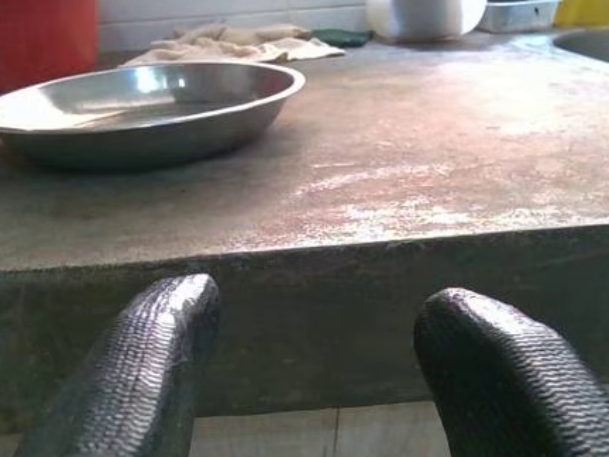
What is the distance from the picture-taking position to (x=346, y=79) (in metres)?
0.483

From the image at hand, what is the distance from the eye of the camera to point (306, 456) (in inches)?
11.17

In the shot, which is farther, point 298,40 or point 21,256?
point 298,40

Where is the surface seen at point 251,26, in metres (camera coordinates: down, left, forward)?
(-0.252, 0.067, 0.723)

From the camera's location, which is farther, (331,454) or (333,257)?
(331,454)

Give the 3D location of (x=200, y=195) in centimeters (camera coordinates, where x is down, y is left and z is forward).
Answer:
(-1.5, 4.7, 25.9)

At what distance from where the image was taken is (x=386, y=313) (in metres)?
0.216

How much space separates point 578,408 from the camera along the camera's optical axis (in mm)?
65

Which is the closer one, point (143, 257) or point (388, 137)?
point (143, 257)

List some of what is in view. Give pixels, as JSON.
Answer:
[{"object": "plate", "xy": [141, 113]}]

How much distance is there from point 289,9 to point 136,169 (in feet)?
1.628

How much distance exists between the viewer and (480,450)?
78mm

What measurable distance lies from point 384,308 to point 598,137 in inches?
6.76

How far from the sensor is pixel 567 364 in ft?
0.235

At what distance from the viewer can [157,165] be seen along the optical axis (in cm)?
28.8

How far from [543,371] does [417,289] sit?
0.467 feet

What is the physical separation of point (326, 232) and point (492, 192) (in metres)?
0.077

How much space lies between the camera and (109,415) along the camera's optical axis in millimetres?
59
